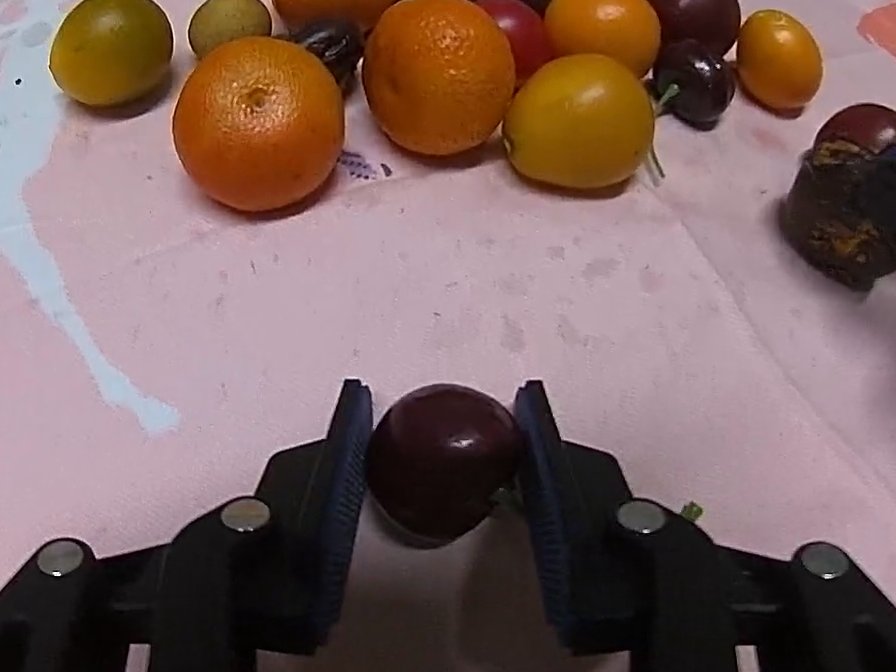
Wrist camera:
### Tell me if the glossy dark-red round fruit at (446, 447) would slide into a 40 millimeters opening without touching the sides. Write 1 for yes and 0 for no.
1

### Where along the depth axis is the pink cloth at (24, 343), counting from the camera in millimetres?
124 millimeters

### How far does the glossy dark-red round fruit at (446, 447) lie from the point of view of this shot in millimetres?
104 millimeters

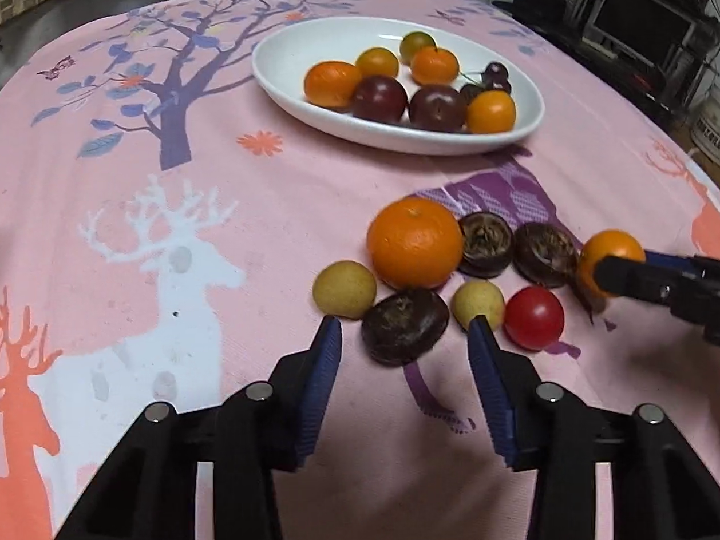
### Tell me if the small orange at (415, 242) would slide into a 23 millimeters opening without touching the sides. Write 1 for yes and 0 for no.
0

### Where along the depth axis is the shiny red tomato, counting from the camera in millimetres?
148 millimeters

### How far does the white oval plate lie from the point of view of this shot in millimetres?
276 millimeters

